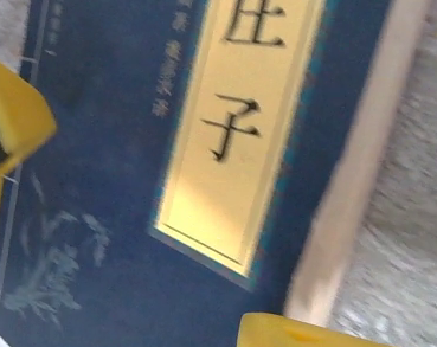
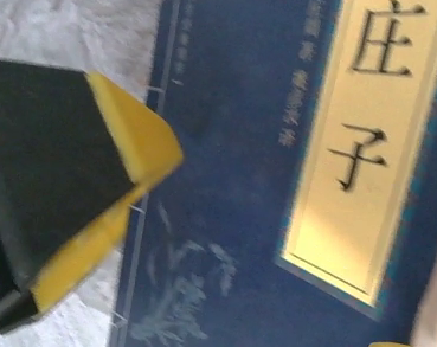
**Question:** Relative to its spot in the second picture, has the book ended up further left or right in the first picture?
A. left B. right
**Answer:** A.

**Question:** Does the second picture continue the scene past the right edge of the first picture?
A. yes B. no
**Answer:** B.

